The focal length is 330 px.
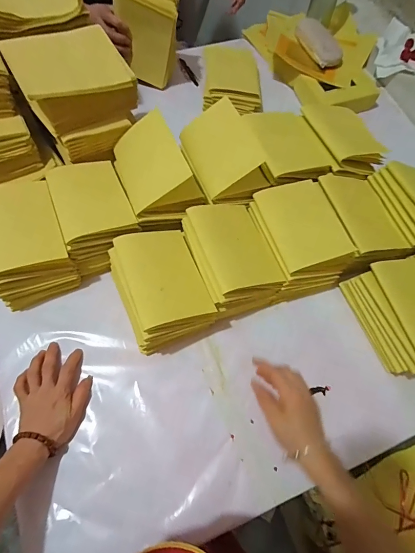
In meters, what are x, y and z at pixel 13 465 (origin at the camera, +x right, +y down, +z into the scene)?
(-0.242, 0.237, 0.407)

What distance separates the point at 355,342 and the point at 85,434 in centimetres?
45.8

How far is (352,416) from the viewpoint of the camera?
0.512 m

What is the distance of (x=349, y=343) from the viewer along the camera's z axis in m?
0.561

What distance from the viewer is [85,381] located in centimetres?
50.2

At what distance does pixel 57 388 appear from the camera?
1.564 feet

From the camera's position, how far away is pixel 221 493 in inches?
17.95

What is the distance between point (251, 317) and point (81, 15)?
1.961ft

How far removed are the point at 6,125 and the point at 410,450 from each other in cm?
106.1

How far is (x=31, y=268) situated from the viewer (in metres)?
0.492

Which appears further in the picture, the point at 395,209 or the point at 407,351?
the point at 395,209

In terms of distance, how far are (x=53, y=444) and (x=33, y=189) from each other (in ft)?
1.395

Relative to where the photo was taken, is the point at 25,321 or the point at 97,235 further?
the point at 25,321

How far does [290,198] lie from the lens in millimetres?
571

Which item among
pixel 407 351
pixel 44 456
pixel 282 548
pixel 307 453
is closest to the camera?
pixel 307 453

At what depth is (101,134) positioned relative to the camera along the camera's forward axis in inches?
22.09

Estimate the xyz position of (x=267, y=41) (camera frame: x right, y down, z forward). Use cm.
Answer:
(16.1, -62.9, 87.1)

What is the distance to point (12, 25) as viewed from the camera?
52.7cm

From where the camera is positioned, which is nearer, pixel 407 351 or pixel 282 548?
pixel 407 351

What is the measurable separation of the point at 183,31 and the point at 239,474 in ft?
7.616

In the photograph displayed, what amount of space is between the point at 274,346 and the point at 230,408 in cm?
16.4

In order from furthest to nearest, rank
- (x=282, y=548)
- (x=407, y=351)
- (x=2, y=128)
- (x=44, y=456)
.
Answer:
(x=282, y=548)
(x=2, y=128)
(x=407, y=351)
(x=44, y=456)

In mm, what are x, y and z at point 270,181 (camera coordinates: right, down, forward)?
(110, -165, 566)
